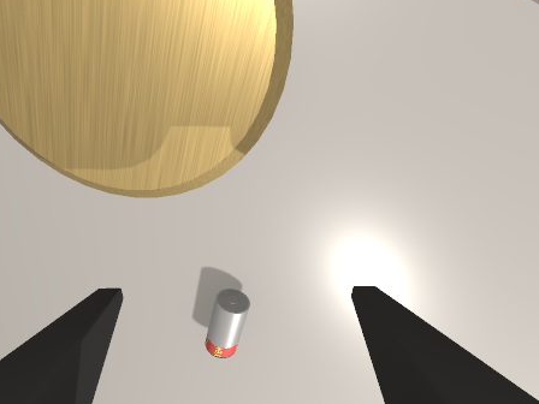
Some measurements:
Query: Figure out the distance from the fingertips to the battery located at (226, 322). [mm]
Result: About 138mm straight-line.
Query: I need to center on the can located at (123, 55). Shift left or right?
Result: Easy: left.
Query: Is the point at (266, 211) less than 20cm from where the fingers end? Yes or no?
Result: yes
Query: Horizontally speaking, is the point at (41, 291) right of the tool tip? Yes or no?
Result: no
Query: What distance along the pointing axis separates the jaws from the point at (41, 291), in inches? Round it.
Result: That'd be 5in.
